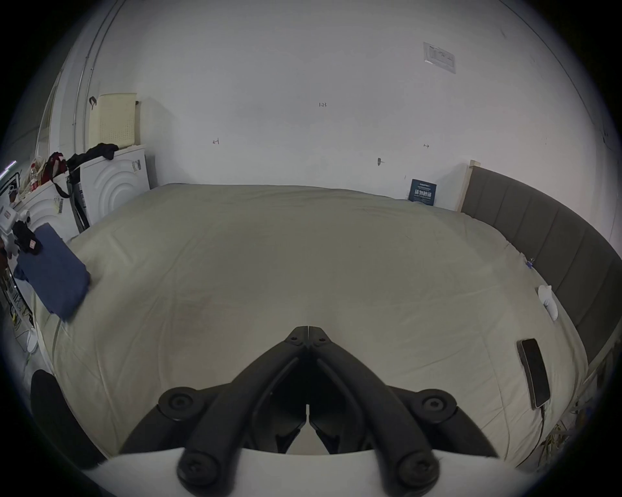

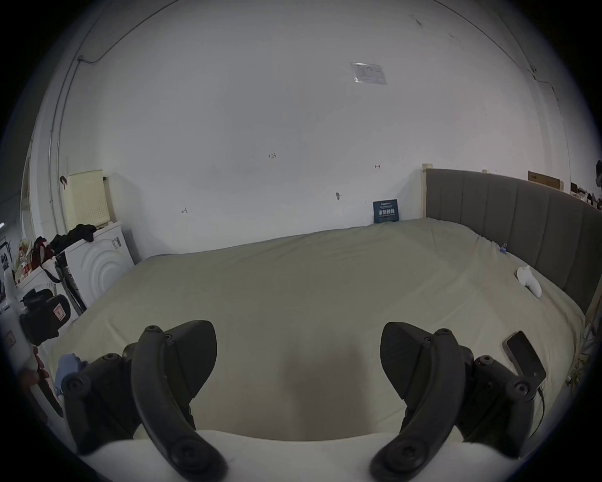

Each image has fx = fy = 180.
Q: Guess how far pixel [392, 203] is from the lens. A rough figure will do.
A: ~104 centimetres
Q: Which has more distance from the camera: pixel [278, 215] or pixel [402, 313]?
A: pixel [278, 215]
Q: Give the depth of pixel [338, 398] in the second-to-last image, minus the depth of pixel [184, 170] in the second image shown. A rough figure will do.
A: -86 centimetres
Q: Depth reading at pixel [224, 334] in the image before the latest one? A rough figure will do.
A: ~22 centimetres
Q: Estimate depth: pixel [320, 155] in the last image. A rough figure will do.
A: ~93 centimetres
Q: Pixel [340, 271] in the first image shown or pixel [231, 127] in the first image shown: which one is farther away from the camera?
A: pixel [231, 127] in the first image shown
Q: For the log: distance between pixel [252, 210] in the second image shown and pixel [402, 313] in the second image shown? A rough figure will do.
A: ~92 centimetres
